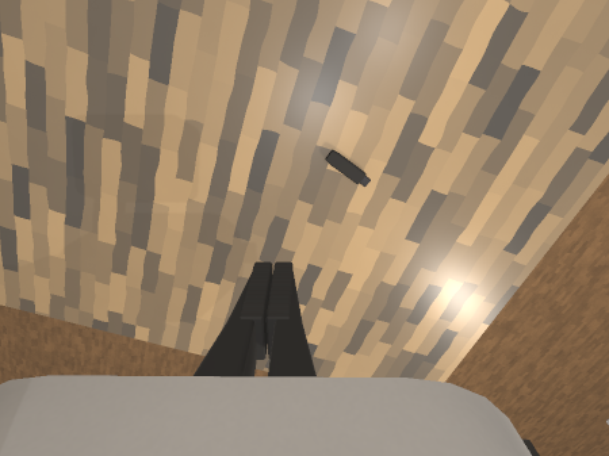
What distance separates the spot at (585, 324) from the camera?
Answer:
About 1358 millimetres
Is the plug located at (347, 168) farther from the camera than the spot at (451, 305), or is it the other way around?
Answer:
The spot at (451, 305)
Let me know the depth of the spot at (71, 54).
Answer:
About 227 millimetres
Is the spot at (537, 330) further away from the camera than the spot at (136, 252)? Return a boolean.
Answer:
True
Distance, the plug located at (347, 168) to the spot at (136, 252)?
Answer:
About 217 millimetres
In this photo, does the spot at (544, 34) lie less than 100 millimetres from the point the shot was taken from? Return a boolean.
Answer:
False
